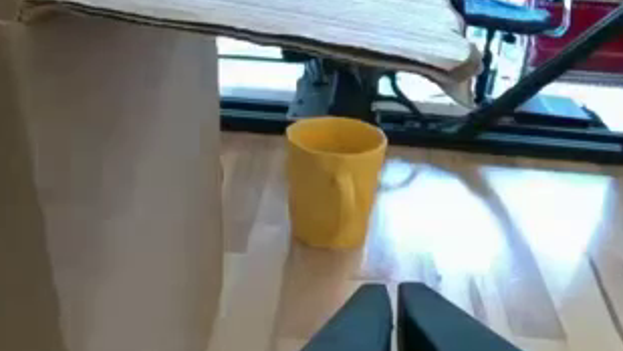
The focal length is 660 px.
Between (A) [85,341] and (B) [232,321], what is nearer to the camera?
(A) [85,341]

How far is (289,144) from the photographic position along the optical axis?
548 mm

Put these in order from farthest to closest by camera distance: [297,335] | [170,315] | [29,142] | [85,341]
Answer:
1. [297,335]
2. [170,315]
3. [85,341]
4. [29,142]

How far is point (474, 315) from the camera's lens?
490 millimetres

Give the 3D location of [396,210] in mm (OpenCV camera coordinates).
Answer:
(82, 35, 628)

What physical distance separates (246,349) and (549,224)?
0.334 metres

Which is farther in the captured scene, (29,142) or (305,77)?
(305,77)

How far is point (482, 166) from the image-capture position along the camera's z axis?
28.85 inches

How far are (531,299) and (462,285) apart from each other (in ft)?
0.180

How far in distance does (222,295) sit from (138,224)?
8.24 inches

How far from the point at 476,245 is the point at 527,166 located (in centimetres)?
20.1

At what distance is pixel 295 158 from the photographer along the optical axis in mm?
544

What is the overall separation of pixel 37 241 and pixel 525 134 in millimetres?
679

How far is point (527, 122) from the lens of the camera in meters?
0.816

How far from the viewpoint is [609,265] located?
0.564m

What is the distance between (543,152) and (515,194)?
12.2 centimetres

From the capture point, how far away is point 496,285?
525 millimetres

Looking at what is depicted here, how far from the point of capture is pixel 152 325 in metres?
0.331

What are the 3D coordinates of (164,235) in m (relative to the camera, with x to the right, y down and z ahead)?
(-0.076, 0.031, 0.340)

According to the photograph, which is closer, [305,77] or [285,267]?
[285,267]

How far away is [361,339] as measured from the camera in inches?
3.15

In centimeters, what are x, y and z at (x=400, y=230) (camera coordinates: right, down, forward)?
(8.2, 5.1, 59.6)

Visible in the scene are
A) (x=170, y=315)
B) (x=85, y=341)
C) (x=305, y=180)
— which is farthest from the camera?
(x=305, y=180)
